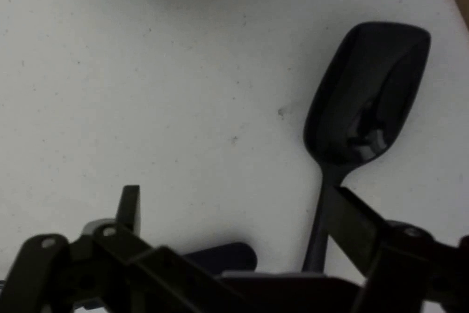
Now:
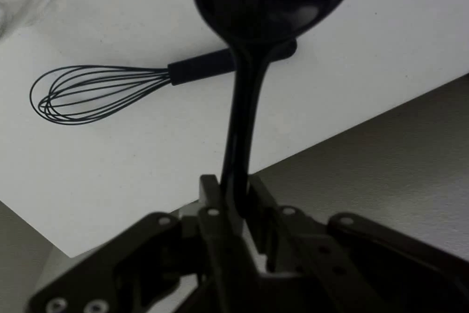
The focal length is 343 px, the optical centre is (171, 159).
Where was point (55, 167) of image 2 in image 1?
out of view
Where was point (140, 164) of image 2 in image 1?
out of view
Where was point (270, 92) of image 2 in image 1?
hidden
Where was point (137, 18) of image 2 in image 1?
[31, 219]
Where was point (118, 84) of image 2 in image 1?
hidden
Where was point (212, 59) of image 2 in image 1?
hidden
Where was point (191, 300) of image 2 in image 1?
on the gripper
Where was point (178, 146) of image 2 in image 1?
out of view
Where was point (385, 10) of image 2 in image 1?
hidden
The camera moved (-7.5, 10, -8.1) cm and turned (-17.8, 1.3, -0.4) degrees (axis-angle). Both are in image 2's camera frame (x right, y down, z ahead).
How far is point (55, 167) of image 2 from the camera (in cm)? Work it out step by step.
Match in image 1: out of view, so can't triangulate
Depth ~ 44.1 cm
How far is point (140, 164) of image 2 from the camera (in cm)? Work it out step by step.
Match in image 1: out of view, so can't triangulate
Depth ~ 42.9 cm
